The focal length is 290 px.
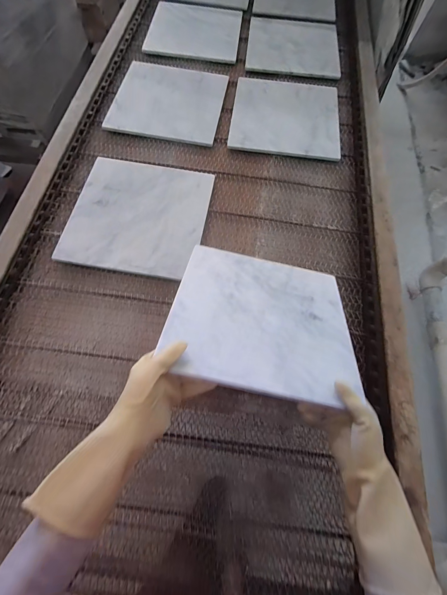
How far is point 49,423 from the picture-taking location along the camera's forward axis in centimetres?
50.3

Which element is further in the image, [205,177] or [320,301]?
[205,177]

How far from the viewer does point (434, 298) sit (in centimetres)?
127.7

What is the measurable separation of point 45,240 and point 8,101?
1.17 m

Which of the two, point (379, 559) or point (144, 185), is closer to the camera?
point (379, 559)

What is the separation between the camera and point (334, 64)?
0.92m

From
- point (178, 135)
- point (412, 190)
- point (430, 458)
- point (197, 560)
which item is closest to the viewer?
point (197, 560)

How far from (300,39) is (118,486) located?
1.31 meters

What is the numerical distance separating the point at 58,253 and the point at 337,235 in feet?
2.05

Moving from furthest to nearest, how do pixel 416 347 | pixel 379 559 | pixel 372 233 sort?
pixel 416 347
pixel 372 233
pixel 379 559

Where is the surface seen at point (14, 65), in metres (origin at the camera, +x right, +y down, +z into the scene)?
(-0.894, -0.995, 1.229)

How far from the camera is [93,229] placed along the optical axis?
2.088 ft

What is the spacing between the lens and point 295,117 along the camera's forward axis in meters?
0.81

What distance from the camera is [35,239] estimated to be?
0.63 metres

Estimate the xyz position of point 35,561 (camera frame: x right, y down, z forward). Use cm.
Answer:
(-18.0, 25.3, 27.5)

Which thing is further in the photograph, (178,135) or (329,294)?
(178,135)

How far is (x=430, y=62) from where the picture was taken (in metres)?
1.97

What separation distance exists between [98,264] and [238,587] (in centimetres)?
61.2

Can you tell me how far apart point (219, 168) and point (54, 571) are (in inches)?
30.72

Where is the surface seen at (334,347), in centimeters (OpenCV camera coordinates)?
(18.0, 8.0, 46.3)

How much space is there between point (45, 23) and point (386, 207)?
186.0 centimetres

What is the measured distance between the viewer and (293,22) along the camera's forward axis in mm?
1001

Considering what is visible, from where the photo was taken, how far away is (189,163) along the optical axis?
29.49 inches
